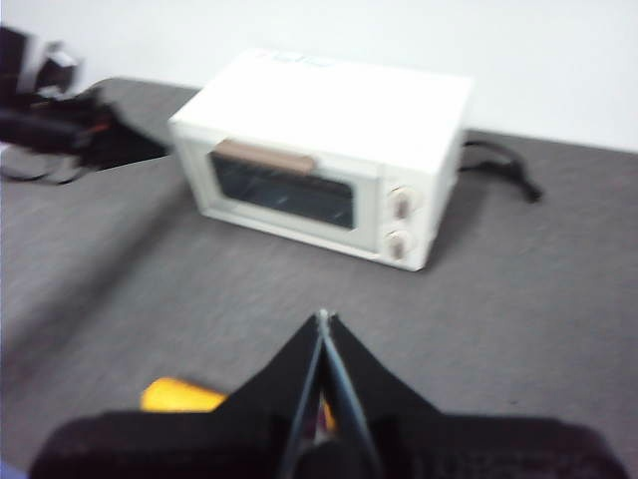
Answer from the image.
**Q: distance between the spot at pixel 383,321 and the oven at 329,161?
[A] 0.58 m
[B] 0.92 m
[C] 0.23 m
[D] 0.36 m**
C

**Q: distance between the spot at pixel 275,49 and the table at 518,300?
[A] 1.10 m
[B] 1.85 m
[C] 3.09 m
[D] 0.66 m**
D

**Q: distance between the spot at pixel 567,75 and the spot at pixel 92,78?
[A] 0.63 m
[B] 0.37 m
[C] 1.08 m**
C

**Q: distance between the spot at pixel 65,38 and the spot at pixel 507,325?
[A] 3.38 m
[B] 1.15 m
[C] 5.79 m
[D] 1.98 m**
B

